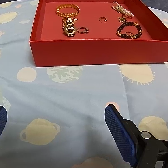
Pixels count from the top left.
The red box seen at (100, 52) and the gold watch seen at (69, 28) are 8.5 cm apart.
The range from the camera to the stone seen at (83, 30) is 25.8 cm.
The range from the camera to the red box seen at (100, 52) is 18.9 cm.
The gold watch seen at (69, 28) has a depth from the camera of 23.2 cm.
